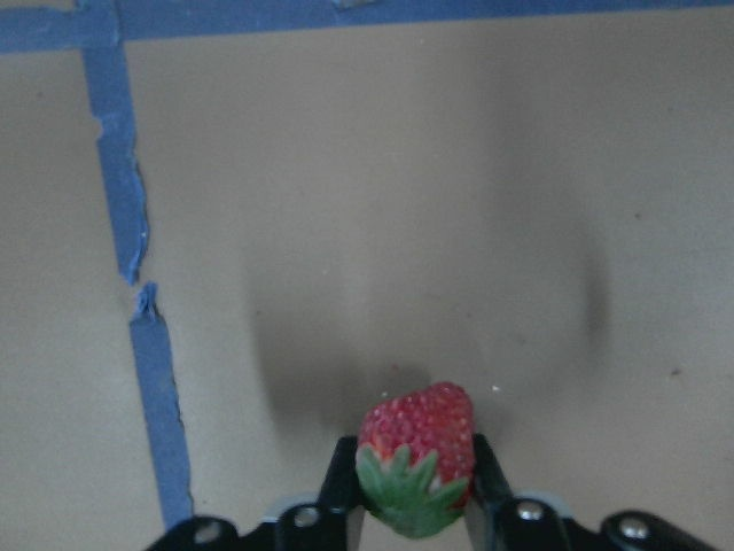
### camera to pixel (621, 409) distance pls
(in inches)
Its depth is about 6.4 inches.

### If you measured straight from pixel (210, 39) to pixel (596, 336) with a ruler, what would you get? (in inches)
Approximately 5.3 inches.

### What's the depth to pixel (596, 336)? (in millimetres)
Roughly 158 millimetres.

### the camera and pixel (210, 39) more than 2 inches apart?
yes

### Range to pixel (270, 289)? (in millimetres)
143 millimetres.

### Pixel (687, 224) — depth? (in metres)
0.155 metres from the camera.

